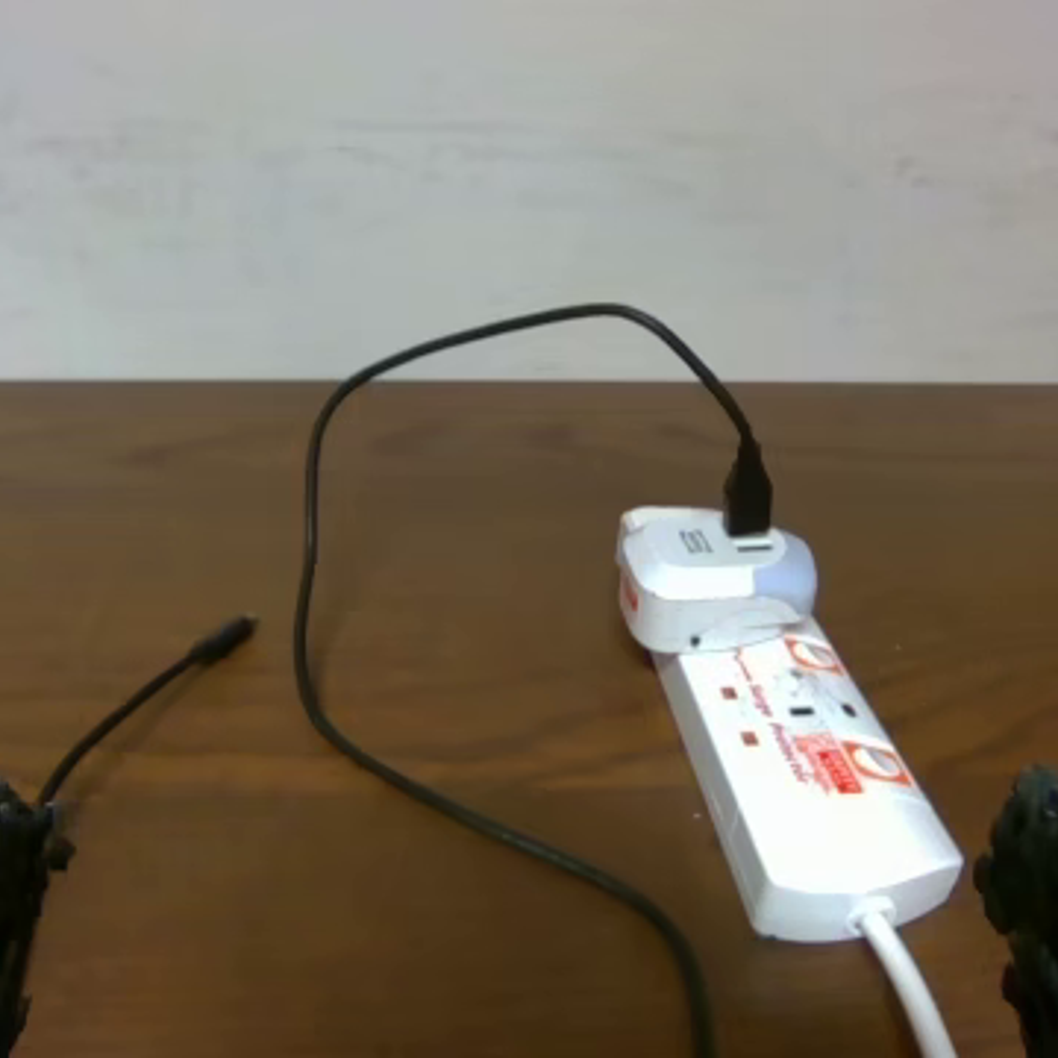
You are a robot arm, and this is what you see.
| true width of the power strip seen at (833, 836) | 6 centimeters |
